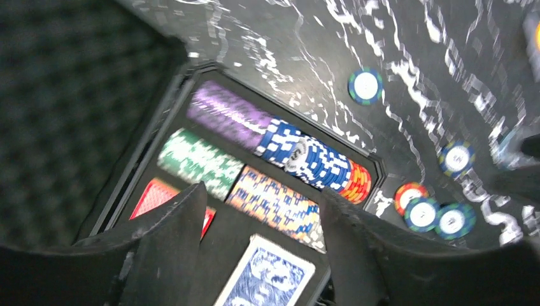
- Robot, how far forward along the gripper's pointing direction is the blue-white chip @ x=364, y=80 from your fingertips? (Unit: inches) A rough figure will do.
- 7 in in the pointing direction.
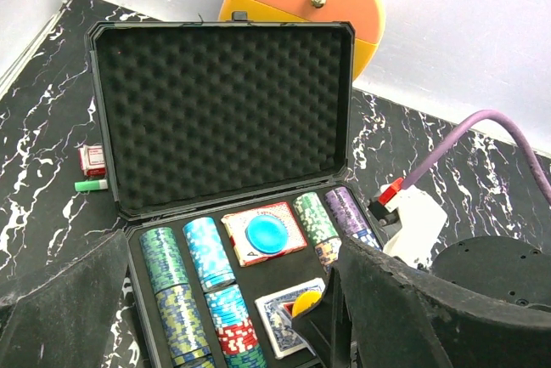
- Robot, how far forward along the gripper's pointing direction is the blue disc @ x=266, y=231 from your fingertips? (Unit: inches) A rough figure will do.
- 7 in in the pointing direction.
